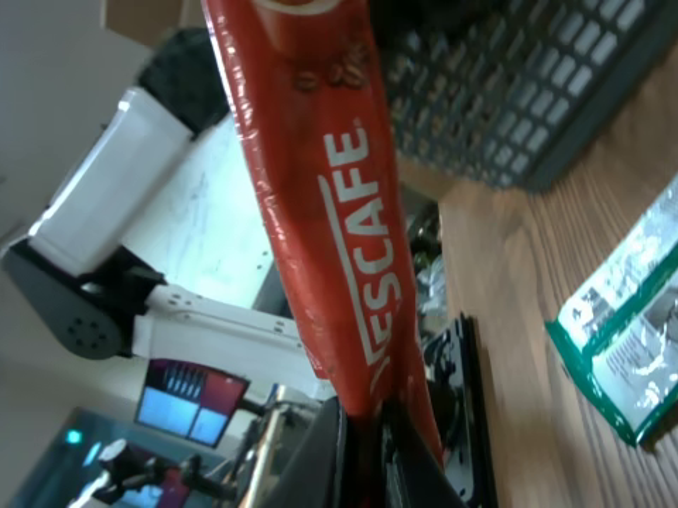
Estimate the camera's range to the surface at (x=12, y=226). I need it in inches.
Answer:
Approximately 122.9 in.
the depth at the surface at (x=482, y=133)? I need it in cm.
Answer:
51.2 cm, roughly.
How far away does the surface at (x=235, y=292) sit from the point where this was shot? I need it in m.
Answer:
The depth is 3.296 m.
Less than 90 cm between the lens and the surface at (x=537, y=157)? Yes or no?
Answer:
yes
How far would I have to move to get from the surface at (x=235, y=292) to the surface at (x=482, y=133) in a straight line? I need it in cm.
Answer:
295.2 cm or so.
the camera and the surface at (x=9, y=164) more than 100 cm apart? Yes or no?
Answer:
yes
